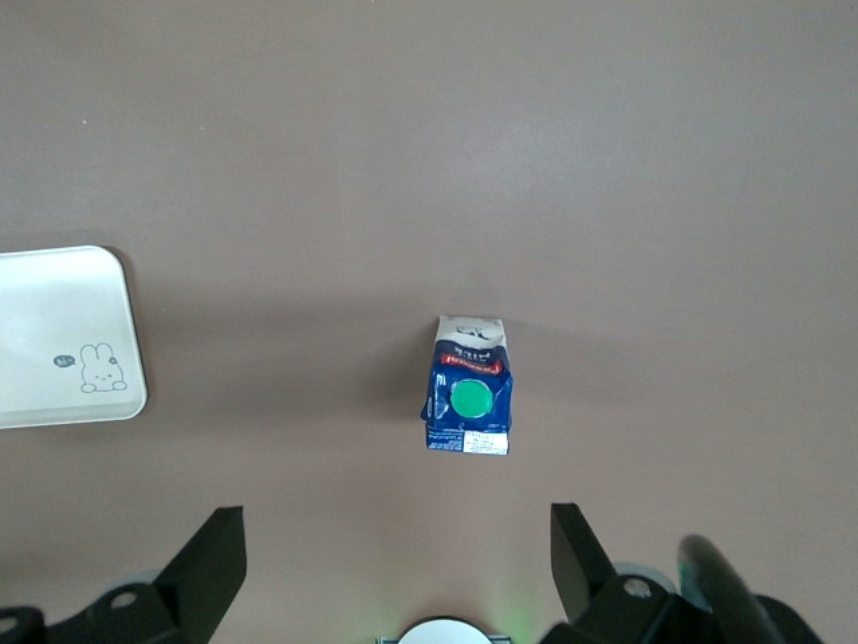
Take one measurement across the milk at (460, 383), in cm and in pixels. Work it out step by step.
Physical size ≈ 7.1 cm
Edges: (430, 382), (513, 387)
Size in the image = √((513 - 430)² + (387 - 382)²) = 83 px
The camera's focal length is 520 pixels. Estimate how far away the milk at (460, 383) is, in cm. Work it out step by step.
Depth = focal length × physical size / size in the image = 520 × 7.1 / 83 = 44.5 cm
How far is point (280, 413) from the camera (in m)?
0.661
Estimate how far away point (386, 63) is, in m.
0.574
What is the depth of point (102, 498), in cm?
69.4
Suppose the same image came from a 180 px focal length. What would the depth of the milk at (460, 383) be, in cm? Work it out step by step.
Depth = focal length × physical size / size in the image = 180 × 7.1 / 83 = 15.4 cm
